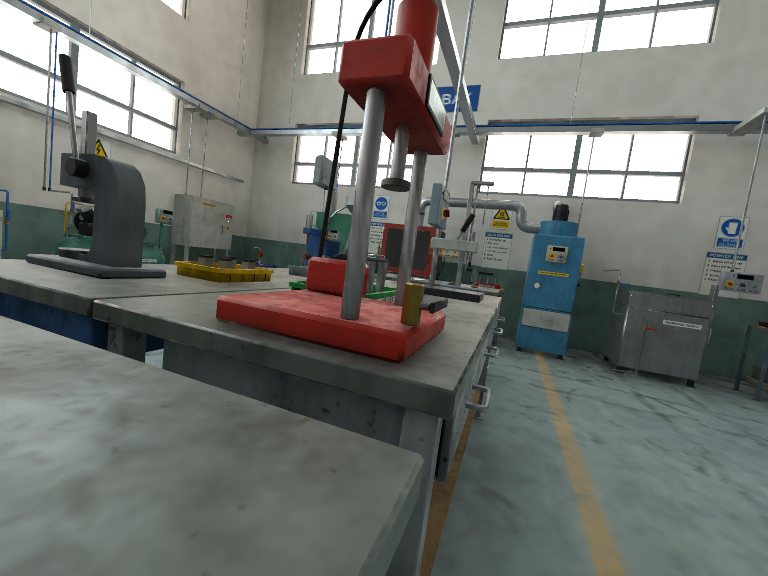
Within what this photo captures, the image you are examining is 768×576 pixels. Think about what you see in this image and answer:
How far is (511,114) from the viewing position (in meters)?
5.49

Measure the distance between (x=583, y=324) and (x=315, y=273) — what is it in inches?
215.30

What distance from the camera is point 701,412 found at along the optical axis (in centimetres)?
308.8

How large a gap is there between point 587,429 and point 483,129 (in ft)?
14.39

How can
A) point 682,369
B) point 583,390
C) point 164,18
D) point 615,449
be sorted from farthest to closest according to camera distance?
1. point 164,18
2. point 682,369
3. point 583,390
4. point 615,449

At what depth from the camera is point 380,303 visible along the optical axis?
2.700 ft

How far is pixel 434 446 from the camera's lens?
47.3cm

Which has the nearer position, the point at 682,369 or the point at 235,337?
the point at 235,337

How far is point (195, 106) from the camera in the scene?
562.6 cm

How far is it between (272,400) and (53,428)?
1.271 feet

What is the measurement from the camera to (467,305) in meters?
1.52

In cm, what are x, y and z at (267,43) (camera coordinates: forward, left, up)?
(711.0, 243.4, 510.8)

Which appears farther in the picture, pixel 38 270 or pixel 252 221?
pixel 252 221

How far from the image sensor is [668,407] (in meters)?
3.11

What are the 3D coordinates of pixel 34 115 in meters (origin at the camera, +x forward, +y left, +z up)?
(4.055, 4.164, 2.055)

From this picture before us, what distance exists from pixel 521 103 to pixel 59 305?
6.28 metres

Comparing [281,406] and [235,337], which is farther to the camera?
[281,406]

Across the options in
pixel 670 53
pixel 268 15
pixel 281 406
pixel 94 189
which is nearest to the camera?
pixel 281 406

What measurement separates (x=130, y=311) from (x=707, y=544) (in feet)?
7.36

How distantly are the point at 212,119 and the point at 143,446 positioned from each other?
722.8 centimetres

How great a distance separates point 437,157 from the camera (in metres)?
5.94

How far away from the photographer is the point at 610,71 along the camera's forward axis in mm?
4998

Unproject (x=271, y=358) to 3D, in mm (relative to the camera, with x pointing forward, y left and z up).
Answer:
(538, 178, -111)
